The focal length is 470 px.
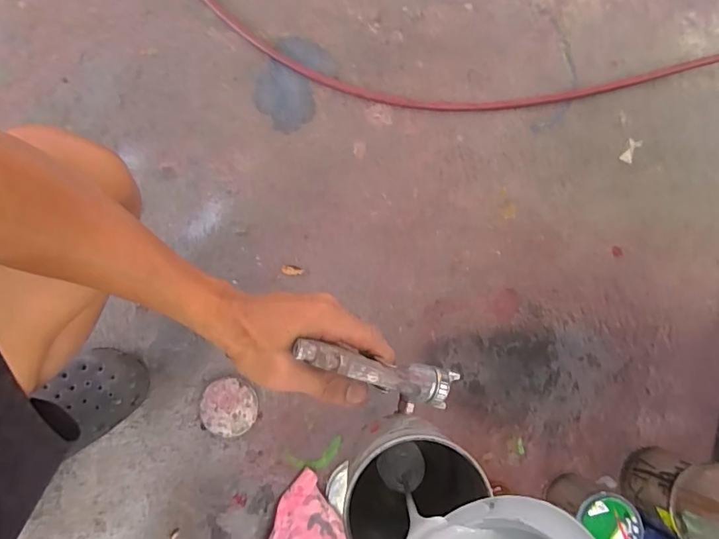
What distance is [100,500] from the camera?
2.070ft

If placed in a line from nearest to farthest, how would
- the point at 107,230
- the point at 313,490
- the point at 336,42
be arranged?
the point at 107,230 < the point at 313,490 < the point at 336,42

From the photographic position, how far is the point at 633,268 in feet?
2.266

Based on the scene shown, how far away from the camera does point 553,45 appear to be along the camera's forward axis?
2.463ft

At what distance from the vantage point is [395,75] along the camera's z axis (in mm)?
750

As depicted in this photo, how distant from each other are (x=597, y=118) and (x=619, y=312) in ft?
0.977

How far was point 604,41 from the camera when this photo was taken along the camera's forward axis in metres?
0.751

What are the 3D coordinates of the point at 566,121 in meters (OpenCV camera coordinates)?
(0.319, -0.228, 0.728)

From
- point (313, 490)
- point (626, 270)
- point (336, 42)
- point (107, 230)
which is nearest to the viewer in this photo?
point (107, 230)

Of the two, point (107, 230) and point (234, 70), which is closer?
point (107, 230)

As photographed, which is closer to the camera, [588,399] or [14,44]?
[588,399]

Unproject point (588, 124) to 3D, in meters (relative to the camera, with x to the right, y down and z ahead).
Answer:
(0.350, -0.223, 0.724)

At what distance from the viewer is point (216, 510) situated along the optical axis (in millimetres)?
630

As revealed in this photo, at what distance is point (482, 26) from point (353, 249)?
0.427m

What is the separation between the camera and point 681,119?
0.731 m

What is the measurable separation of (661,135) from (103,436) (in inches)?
36.57

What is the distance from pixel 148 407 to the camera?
653mm

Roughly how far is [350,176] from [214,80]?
0.273m

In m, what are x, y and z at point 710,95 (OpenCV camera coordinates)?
(0.547, -0.272, 0.738)

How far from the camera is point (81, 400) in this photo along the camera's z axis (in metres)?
0.615

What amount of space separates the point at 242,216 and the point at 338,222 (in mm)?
142

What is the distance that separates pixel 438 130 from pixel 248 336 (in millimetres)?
496

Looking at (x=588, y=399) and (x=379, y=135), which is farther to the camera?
(x=379, y=135)
